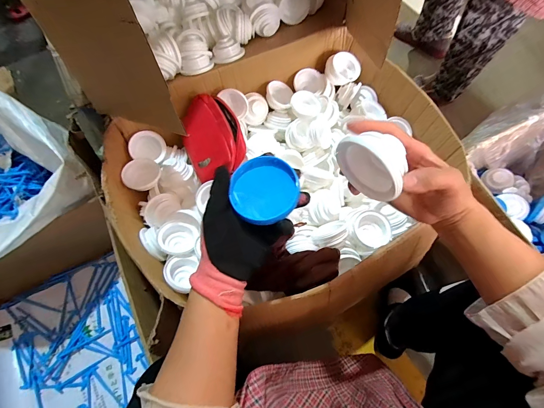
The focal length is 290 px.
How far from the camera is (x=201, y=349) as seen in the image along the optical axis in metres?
0.29

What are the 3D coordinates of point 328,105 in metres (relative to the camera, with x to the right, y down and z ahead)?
(0.134, -0.235, 0.689)

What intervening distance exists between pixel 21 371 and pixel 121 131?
2.170ft

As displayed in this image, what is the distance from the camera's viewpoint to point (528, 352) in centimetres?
29.8

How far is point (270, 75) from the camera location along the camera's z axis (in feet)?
2.27

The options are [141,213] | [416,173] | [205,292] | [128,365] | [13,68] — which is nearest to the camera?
[416,173]

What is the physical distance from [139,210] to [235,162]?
8.72 inches

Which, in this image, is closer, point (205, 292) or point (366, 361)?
point (205, 292)

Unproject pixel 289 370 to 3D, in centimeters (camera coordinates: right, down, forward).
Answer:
(3.3, 32.3, 56.0)

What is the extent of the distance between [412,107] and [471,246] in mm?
429

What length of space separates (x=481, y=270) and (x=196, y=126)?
0.55m

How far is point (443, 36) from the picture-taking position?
1015mm

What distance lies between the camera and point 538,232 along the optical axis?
0.71m

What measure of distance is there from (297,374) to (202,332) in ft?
1.25

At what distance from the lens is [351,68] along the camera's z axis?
0.70 m

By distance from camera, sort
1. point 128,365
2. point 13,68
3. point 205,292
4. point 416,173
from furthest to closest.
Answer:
point 13,68
point 128,365
point 205,292
point 416,173

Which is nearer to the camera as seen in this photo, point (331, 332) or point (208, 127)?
point (208, 127)

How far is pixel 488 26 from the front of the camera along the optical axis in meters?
0.73

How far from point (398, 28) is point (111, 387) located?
1.55m

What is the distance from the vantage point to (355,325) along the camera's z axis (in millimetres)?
805

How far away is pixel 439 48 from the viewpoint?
3.517 feet

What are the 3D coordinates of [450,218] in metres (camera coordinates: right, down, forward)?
(0.190, 0.016, 0.308)
